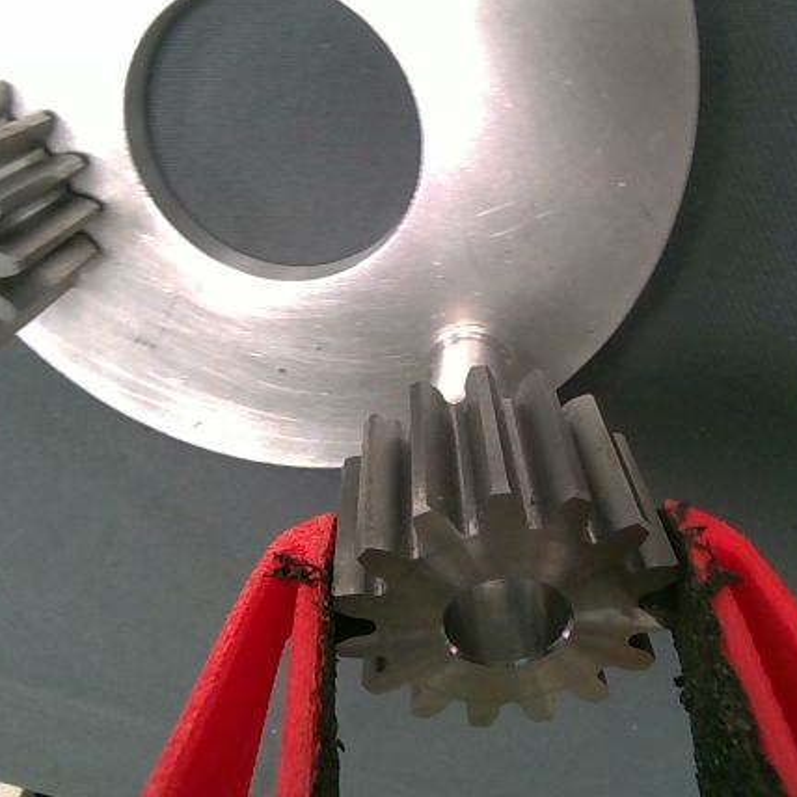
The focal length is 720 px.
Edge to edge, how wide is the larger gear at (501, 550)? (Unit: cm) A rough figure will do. 4 cm.
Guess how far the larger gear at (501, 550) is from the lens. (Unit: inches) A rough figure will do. 3 in.
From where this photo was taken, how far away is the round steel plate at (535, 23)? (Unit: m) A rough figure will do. 0.11 m.
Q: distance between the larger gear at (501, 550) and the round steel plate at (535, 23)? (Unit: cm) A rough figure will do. 8 cm.
